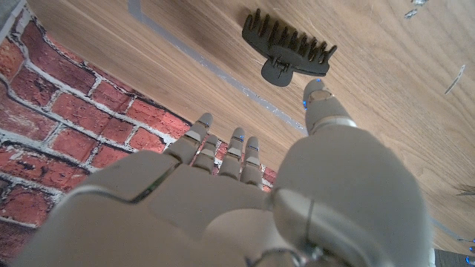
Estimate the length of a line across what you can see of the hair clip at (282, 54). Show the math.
Real span: about 10.7 cm
Opposite edges: (242, 35), (325, 75)
Apparent span = sqrt((325 - 242)^2 + (75 - 35)^2) = 92 px
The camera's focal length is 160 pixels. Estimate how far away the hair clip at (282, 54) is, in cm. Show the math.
Distance from the camera = focal length * real span / apparent span = 160 * 10.7 / 92 = 18.6 cm
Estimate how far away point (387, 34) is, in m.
0.170
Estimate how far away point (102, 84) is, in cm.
46.2
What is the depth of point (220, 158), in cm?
56.8
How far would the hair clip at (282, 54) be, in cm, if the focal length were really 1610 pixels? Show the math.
Distance from the camera = focal length * real span / apparent span = 1610 * 10.7 / 92 = 187.2 cm
